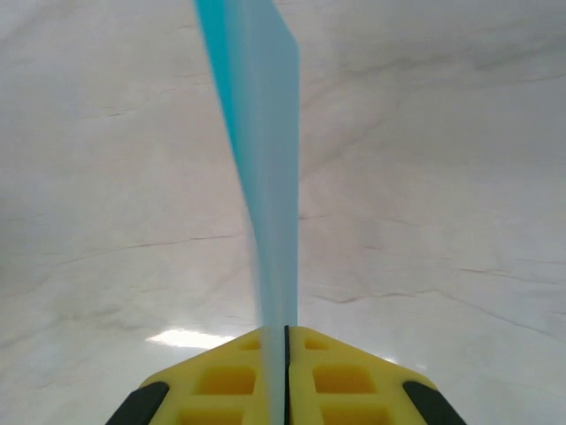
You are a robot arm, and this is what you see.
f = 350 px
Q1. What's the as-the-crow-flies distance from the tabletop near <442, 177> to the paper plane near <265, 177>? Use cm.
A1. ~9.5 cm.

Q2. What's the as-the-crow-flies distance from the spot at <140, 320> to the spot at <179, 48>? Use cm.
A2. ~16.6 cm.

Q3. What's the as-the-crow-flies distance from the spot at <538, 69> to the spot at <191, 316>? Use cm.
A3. ~23.0 cm.

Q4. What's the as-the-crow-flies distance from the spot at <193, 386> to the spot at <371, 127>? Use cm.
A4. ~15.9 cm.

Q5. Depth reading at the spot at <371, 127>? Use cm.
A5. ~18.5 cm.

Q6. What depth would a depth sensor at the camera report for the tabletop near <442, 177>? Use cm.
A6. ~18.2 cm.

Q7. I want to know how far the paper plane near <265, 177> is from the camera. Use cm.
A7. ~19.8 cm.

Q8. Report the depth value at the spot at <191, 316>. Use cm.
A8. ~21.2 cm.

